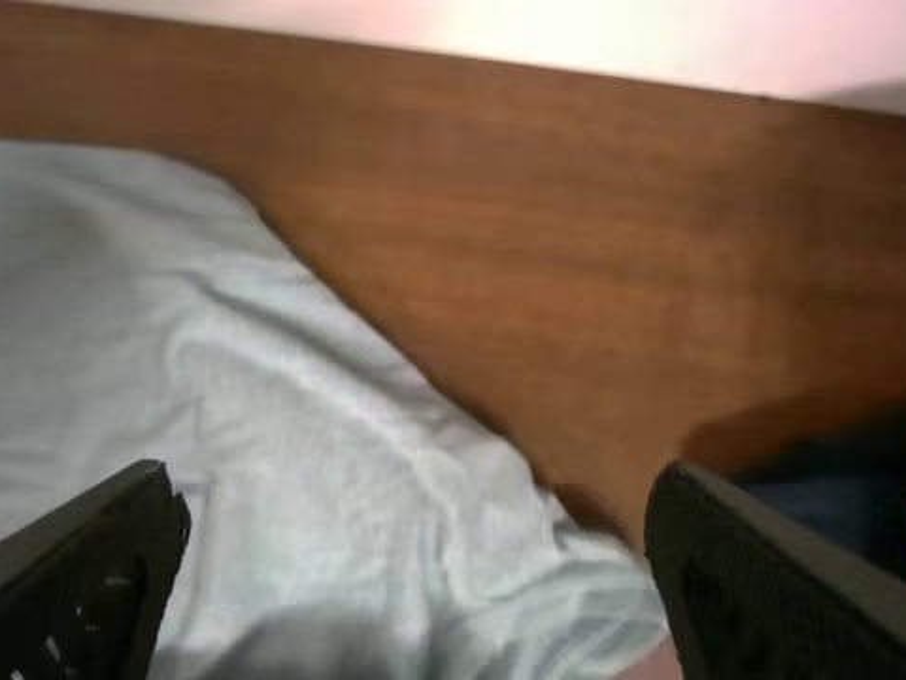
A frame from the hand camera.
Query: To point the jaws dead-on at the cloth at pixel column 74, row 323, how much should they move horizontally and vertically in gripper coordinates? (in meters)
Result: It's 0.179 meters to the left and 0.056 meters down in the gripper's frame.
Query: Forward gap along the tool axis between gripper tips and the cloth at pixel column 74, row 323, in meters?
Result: 0.222 meters ahead.
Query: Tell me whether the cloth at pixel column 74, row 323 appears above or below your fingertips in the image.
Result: The cloth at pixel column 74, row 323 appears above the fingertips in the image.
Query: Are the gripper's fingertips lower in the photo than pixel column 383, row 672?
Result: No.
